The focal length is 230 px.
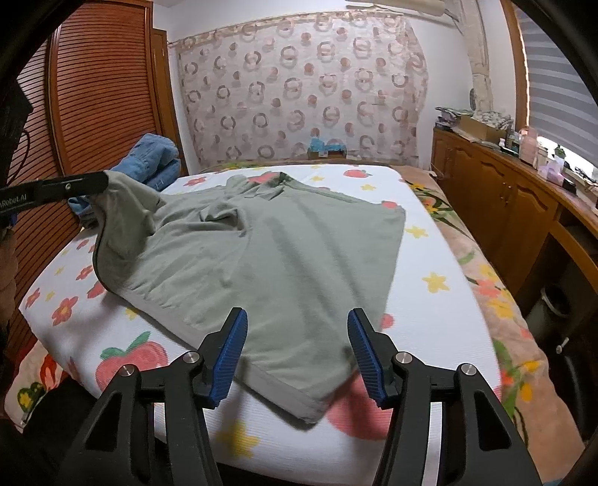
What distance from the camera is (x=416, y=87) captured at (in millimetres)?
1445

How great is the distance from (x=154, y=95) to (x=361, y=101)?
5.220 ft

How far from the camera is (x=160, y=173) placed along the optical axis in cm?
47.2

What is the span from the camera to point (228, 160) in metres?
2.156

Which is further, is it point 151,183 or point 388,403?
point 151,183

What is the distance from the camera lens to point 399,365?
0.232 ft

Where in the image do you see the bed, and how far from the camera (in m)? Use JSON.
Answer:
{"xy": [441, 299], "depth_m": 0.144}

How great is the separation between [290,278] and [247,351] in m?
0.059

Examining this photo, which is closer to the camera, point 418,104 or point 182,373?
point 182,373

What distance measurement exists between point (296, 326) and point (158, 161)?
20.81 inches

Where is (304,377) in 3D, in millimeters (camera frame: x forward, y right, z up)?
(110, 4, -61)

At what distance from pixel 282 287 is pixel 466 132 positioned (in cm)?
191.4

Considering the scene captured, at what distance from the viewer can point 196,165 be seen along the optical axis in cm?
220.8

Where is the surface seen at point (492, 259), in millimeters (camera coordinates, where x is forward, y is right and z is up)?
(1081, 1193, -10)

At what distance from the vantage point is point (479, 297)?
440 mm

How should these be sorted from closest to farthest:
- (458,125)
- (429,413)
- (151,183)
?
(429,413), (151,183), (458,125)

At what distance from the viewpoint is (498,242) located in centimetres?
101.8

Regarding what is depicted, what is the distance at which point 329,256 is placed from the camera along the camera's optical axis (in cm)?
17.4

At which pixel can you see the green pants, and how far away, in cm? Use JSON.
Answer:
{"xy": [269, 254], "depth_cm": 18.2}
